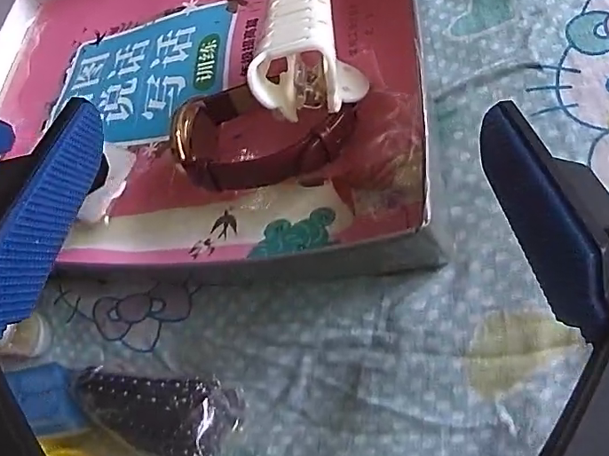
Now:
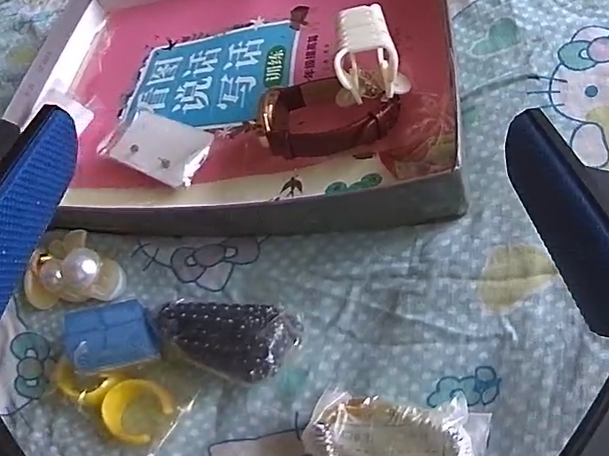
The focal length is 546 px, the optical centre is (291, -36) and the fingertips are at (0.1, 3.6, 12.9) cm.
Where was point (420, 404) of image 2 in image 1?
out of view
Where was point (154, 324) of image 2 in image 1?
[75, 393]
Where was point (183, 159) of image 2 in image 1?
[102, 185]
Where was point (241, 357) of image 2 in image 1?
[171, 441]
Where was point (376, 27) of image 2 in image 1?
[312, 14]
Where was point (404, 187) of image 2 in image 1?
[362, 230]
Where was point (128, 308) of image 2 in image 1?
[46, 373]
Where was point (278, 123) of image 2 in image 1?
[197, 148]
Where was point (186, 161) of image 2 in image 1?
[105, 189]
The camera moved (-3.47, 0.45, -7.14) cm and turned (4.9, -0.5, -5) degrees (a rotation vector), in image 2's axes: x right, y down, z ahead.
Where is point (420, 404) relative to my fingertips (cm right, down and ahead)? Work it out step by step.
In image 1: out of view, so can't triangulate
Depth ≈ 16.0 cm
Right of the camera ≈ 5.2 cm
Down from the camera ≈ 17.6 cm
Offset = (right, down, depth) - fingertips = (5.2, 17.6, 16.0) - (0.1, 3.6, 12.9) = (5.1, 14.0, 3.1) cm
Would closing now pinch that exact spot? no
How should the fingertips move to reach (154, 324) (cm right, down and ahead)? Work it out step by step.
In image 1: (75, 393)
Lens distortion: too large to triangulate
Depth ≈ 21.1 cm
Right of the camera ≈ -6.5 cm
Down from the camera ≈ 17.0 cm
Offset = (right, down, depth) - fingertips = (-6.5, 17.0, 21.1) - (0.1, 3.6, 12.9) = (-6.6, 13.4, 8.2) cm
Would closing now pinch that exact spot? no
